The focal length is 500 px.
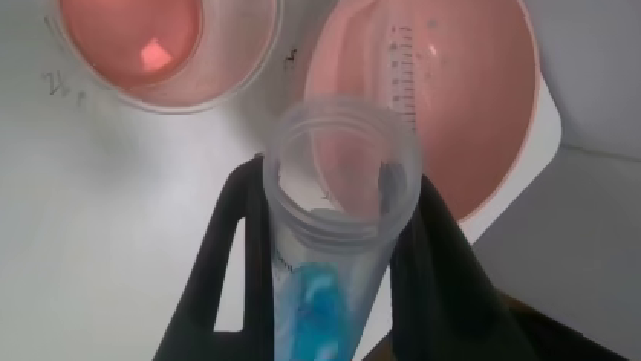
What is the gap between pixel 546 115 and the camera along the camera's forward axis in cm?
41.7

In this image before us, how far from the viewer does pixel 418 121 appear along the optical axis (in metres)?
0.334

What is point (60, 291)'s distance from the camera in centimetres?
26.8

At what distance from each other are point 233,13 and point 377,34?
89 millimetres

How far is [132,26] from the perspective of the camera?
0.252 m

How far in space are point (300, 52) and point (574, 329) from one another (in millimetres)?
658

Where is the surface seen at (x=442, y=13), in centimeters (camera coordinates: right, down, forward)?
(7.2, -9.9, 30.4)

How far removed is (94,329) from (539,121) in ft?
1.192

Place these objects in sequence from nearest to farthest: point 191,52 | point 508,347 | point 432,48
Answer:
point 508,347, point 191,52, point 432,48

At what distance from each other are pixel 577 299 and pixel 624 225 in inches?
8.98

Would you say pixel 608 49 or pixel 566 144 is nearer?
pixel 608 49

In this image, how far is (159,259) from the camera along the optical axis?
0.292m

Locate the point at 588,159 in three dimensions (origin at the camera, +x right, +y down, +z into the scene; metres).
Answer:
(0.227, -0.017, 0.439)

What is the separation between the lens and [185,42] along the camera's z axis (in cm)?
26.7

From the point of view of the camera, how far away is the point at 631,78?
0.345 m

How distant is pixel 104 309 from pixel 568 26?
1.156ft

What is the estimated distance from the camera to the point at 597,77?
0.365 meters

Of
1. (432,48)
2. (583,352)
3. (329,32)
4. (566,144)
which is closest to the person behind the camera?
(329,32)

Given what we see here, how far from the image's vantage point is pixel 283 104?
30.4 cm

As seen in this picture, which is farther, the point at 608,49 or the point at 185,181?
the point at 608,49

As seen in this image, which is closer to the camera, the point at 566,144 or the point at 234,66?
the point at 234,66

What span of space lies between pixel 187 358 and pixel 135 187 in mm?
219

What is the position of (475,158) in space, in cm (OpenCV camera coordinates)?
(9.5, -1.3, 31.7)
